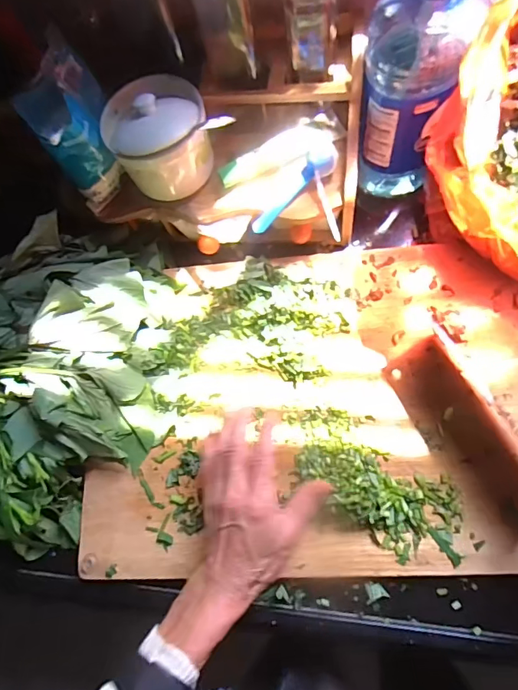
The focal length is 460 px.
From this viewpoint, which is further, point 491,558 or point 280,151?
point 280,151

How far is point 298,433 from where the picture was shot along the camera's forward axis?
45.9 centimetres

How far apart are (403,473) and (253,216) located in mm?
302

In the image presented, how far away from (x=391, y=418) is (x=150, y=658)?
286mm

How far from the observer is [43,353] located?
0.447 m

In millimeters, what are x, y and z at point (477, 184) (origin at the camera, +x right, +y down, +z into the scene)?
(154, -114, 323)

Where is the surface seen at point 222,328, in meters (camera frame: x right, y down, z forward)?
(-0.039, -0.018, 0.498)

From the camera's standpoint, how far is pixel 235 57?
0.473m

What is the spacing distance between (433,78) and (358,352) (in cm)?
25.7

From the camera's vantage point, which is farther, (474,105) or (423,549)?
(423,549)

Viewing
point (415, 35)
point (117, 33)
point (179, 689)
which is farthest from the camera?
point (117, 33)

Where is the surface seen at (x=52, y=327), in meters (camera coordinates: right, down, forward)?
(-0.198, -0.017, 0.440)

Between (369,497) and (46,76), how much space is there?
0.482 metres

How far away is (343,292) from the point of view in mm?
489

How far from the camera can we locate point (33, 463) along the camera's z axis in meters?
0.428

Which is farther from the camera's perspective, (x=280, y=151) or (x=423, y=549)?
(x=280, y=151)

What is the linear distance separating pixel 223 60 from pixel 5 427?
1.396 ft

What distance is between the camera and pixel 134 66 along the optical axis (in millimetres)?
462

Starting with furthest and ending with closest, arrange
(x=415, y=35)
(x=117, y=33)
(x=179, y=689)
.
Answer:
(x=117, y=33)
(x=415, y=35)
(x=179, y=689)

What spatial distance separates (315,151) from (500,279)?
0.236m

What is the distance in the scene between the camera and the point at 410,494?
0.423 metres

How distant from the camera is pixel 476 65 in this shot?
1.071 feet

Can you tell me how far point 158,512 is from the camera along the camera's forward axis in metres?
0.457
